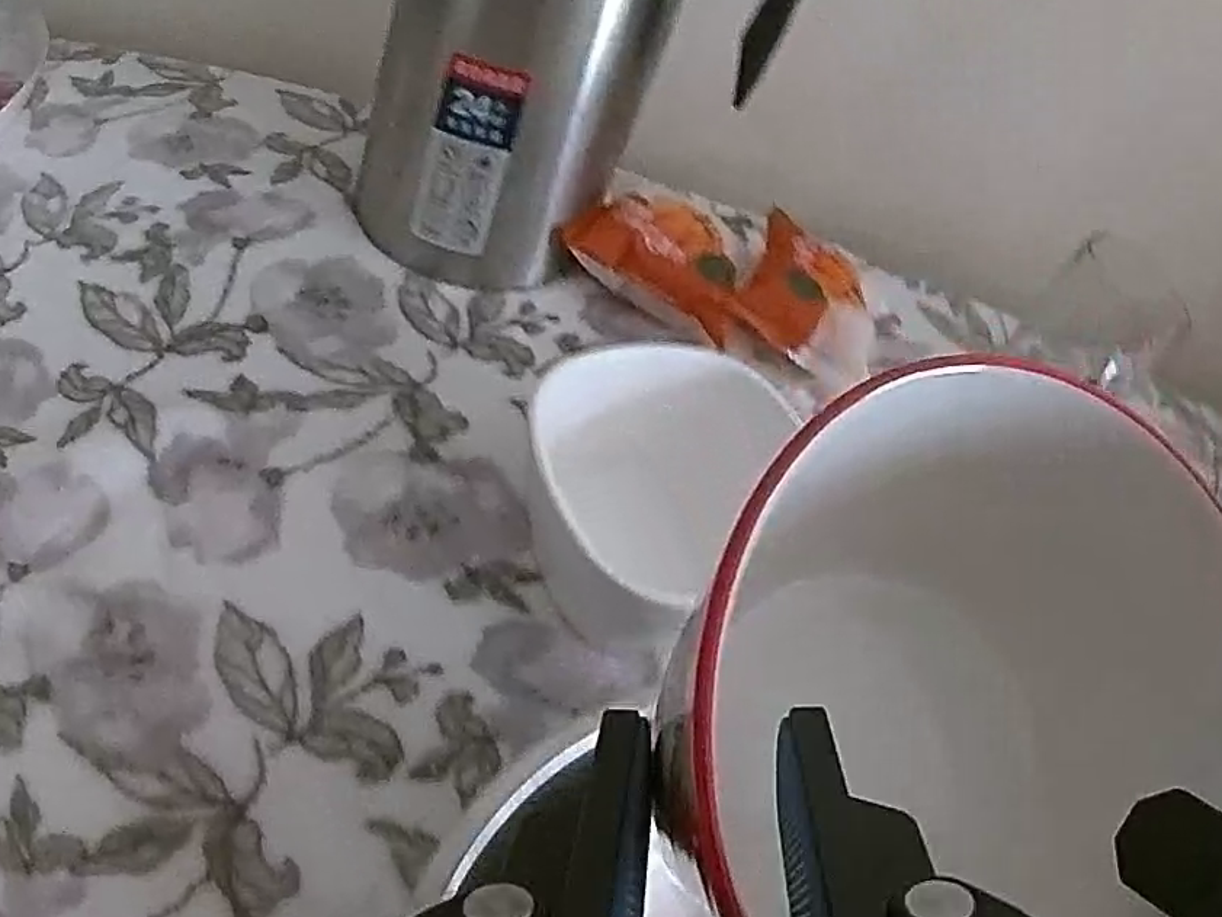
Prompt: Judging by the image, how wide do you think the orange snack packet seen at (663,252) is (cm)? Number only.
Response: 8.1

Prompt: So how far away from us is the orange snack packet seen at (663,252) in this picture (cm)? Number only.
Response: 41.8

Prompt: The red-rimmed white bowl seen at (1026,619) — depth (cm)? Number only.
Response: 15.8

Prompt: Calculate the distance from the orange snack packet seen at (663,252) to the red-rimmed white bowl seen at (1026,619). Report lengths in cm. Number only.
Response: 30.7

